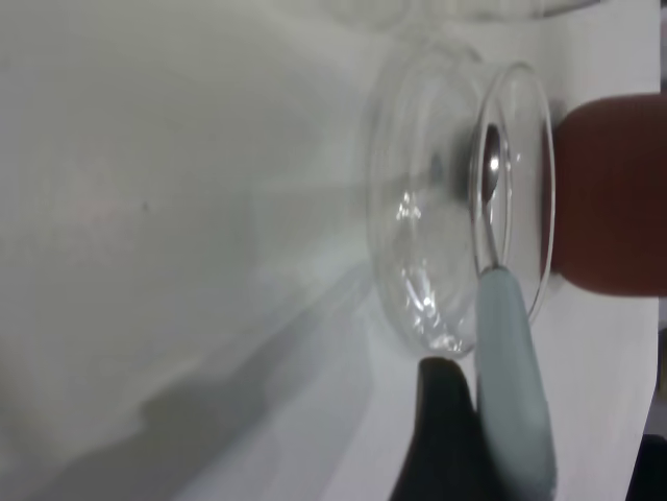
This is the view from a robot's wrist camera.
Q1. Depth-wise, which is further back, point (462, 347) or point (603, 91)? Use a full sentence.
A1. Seen from the camera, of point (462, 347) and point (603, 91) the further one is point (603, 91).

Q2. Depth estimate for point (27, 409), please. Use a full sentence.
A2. The picture puts point (27, 409) at a depth of 8.2cm.

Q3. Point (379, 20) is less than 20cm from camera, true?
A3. yes

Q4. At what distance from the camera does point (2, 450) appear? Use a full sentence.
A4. From the lens, point (2, 450) is about 8.0cm away.

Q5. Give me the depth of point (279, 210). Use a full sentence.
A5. The camera is separated from point (279, 210) by 12.6cm.

